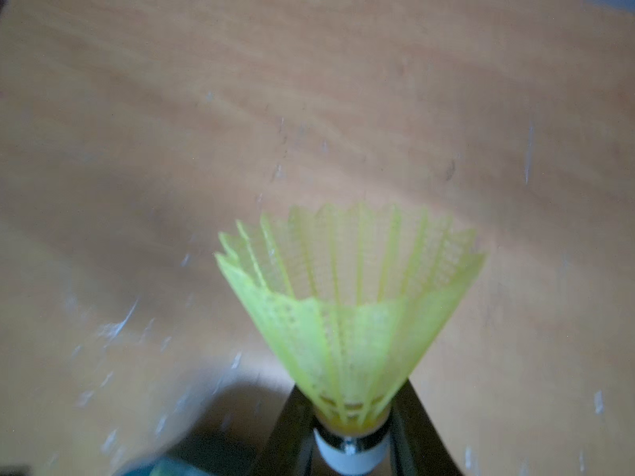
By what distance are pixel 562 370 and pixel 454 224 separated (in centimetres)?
13.9

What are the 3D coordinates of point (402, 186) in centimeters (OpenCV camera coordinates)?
(8.0, -4.5, 24.3)

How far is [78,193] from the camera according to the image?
32.5 centimetres

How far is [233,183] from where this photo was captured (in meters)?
0.282

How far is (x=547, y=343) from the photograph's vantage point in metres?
0.205

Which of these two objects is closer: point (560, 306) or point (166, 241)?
point (560, 306)

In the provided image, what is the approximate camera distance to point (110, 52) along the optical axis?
334 mm

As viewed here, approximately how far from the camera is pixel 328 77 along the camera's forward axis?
0.882 ft

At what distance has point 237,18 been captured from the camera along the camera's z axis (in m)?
0.299

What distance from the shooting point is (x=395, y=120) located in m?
0.250

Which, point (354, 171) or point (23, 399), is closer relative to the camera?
point (354, 171)

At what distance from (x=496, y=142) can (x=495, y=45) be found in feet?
0.291

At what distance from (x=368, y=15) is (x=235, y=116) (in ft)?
0.546

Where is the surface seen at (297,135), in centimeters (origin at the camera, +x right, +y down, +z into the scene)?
(-1.9, -9.6, 27.1)

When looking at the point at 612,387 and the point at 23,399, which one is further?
the point at 23,399

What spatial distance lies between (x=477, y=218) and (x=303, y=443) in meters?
0.223

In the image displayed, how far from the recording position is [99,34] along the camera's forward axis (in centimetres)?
34.0
